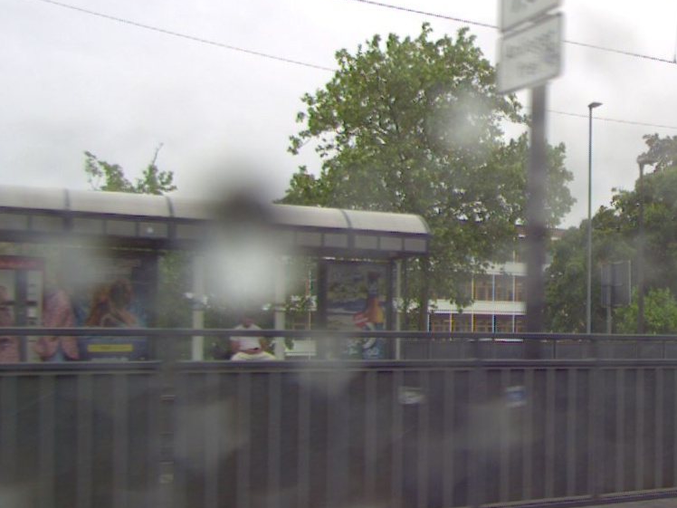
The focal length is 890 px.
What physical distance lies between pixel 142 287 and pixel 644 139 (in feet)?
129

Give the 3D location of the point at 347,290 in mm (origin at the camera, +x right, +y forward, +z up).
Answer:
(193, 16536, -635)

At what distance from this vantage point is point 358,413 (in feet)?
13.5

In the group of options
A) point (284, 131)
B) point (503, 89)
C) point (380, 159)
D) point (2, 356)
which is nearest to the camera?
point (503, 89)

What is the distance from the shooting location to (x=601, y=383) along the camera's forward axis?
15.0 meters

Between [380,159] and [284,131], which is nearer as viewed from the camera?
[380,159]

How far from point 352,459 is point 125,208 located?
1030 centimetres

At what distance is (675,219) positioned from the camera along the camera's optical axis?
41022 mm

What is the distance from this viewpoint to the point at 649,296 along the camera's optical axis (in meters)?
36.8

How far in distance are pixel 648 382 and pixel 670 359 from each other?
4.06 metres

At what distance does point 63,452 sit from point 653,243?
142ft

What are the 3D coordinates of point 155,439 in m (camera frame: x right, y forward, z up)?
(-0.73, 3.82, -0.73)

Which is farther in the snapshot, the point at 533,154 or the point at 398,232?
the point at 533,154

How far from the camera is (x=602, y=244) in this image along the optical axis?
41.6 m

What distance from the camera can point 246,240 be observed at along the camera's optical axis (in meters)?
16.2

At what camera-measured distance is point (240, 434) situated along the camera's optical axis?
12.8 ft

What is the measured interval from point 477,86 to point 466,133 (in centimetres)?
2496

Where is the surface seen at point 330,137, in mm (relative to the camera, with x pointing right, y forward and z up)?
(-129, 31121, 3764)

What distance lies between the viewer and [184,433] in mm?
3871

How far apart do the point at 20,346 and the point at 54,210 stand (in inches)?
86.9

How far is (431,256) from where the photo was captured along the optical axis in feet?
110

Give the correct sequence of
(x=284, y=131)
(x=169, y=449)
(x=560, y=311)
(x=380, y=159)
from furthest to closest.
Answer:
(x=560, y=311), (x=284, y=131), (x=380, y=159), (x=169, y=449)

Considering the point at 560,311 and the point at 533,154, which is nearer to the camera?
the point at 533,154
